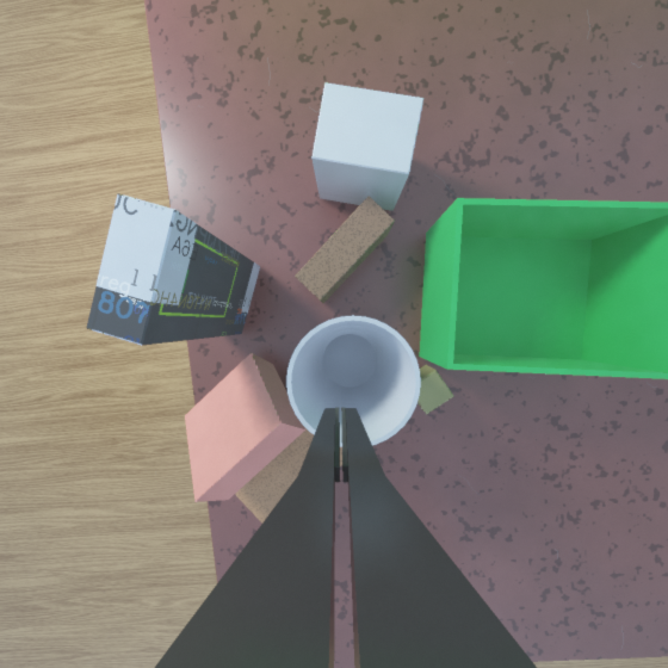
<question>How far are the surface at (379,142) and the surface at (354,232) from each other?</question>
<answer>0.064 metres.</answer>
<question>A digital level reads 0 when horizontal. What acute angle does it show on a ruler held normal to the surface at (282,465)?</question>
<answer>90°.</answer>
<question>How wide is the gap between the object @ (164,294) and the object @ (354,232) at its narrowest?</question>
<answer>0.045 metres.</answer>
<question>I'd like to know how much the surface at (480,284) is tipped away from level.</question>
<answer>0°.</answer>
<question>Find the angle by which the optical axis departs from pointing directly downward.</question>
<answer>4°.</answer>
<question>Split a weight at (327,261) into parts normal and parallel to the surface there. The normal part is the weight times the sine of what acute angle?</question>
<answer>90°.</answer>
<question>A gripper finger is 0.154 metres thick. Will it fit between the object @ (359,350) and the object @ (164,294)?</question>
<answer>No.</answer>
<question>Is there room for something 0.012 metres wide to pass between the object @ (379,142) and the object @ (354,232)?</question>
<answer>No.</answer>
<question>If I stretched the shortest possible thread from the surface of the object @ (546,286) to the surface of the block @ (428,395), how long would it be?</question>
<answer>0.008 metres.</answer>
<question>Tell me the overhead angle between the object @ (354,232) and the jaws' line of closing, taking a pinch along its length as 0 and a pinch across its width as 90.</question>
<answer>46°.</answer>
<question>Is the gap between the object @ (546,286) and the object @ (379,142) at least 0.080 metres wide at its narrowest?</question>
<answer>No.</answer>
